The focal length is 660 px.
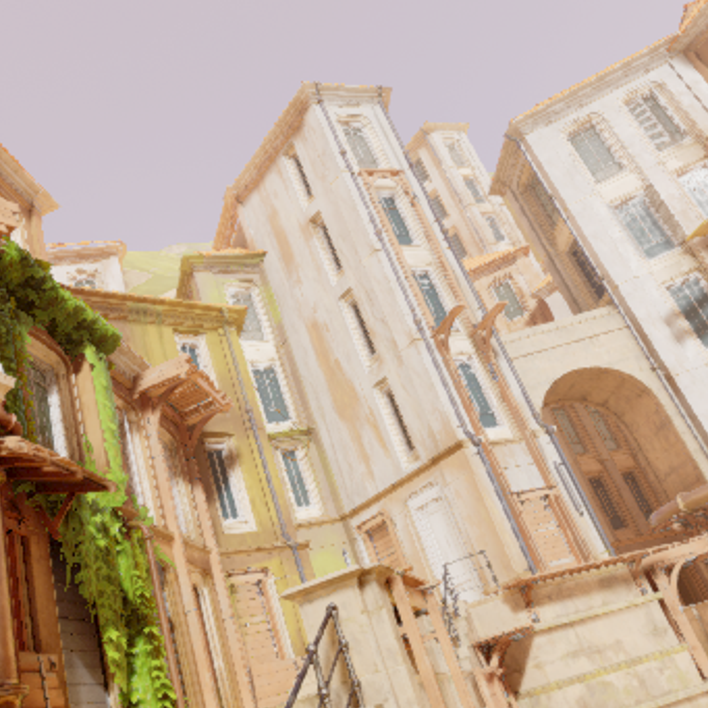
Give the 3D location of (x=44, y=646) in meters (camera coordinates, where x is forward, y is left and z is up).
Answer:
(8.85, 4.58, -4.33)

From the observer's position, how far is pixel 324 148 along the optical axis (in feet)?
88.3

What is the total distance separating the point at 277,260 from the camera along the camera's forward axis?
28.4m

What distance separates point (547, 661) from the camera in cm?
1508

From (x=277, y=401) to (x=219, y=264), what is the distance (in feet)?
21.8

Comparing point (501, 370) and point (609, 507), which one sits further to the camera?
point (609, 507)

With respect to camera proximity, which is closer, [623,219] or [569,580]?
[569,580]

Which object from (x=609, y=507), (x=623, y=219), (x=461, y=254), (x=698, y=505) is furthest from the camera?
(x=461, y=254)

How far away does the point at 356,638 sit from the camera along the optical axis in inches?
247

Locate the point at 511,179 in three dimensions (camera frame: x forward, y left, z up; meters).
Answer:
(31.43, -6.55, 7.36)

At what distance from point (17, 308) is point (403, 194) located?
17.5m

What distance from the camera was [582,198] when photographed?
2746 centimetres

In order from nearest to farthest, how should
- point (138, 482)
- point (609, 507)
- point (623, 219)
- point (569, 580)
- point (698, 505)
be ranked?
point (138, 482) < point (569, 580) < point (698, 505) < point (623, 219) < point (609, 507)

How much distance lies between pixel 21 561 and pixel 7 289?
5387 millimetres

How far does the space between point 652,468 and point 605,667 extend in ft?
37.2

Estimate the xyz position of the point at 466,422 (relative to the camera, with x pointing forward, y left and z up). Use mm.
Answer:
(21201, -3319, -2226)

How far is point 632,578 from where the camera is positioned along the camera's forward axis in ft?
56.7

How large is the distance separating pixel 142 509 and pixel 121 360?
13.5 feet

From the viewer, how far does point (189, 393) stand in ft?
58.4

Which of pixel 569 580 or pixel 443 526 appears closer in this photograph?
pixel 569 580

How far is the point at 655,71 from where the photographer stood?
2889 cm

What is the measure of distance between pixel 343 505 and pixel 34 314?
14.0 meters

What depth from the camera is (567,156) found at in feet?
93.7
